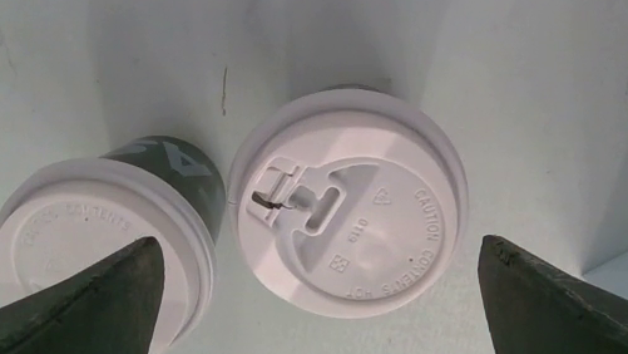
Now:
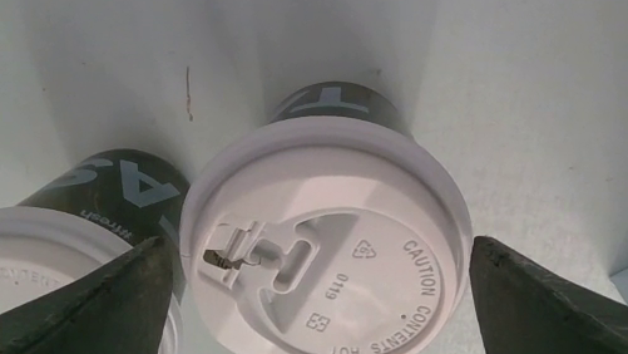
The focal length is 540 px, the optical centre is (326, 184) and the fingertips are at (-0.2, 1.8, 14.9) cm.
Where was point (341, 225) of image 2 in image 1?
[365, 175]
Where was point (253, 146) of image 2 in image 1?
[296, 108]
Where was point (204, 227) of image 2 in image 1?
[254, 172]
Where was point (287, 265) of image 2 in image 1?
[318, 210]
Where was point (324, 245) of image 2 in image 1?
[349, 193]
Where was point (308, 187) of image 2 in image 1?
[343, 137]
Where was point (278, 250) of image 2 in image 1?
[312, 196]
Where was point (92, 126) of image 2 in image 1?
[136, 115]
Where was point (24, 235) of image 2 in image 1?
[96, 179]
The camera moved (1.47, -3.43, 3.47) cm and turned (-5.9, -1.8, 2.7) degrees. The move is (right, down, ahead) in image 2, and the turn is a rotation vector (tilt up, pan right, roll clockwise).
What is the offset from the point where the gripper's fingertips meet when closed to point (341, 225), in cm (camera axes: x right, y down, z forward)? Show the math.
Same point in image 1: (365, 175)
Lens distortion: small
Corrected for the turn = (365, 175) rotated by (5.9, 1.8, -2.7) degrees = (381, 117)
Disparity in y = 117 - 225 = -108 px
Pixels from centre = 117 - 184 = -67 px
Depth = (focal length * move down - pixels from centre * move ahead) / disparity = (540 * (-3.43) - (-67) * 3.47) / (-108) = (-1852.2 - (-232.49)) / (-108) = -1619.71 / (-108) = 15.0 cm
Right of the camera = (x - centre x) * depth / focal length = (341 - 326) * 15.0 / 540 = 0.4 cm
Down from the camera = (y - centre y) * depth / focal length = (225 - 184) * 15.0 / 540 = 1.1 cm
From the fingertips = (right, down, depth) - fingertips = (0.4, 1.1, 15.0) - (-0.2, 1.8, 14.9) = (0.6, -0.7, 0.1) cm
Between the fingers? maybe
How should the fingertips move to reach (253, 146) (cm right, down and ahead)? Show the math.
Same point in image 1: (296, 108)
Lens distortion: small
Corrected for the turn = (296, 108) rotated by (5.9, 1.8, -2.7) degrees = (308, 52)
Disparity in y = 52 - 146 = -94 px
Pixels from centre = 52 - 184 = -132 px
Depth = (focal length * move down - pixels from centre * move ahead) / disparity = (540 * (-3.43) - (-132) * 3.47) / (-94) = (-1852.2 - (-458.04)) / (-94) = -1394.16 / (-94) = 14.8 cm
Right of the camera = (x - centre x) * depth / focal length = (253 - 326) * 14.8 / 540 = -2.0 cm
Down from the camera = (y - centre y) * depth / focal length = (146 - 184) * 14.8 / 540 = -1.0 cm
From the fingertips = (right, down, depth) - fingertips = (-2.0, -1.0, 14.8) - (-0.2, 1.8, 14.9) = (-1.8, -2.8, -0.1) cm
Between the fingers? no
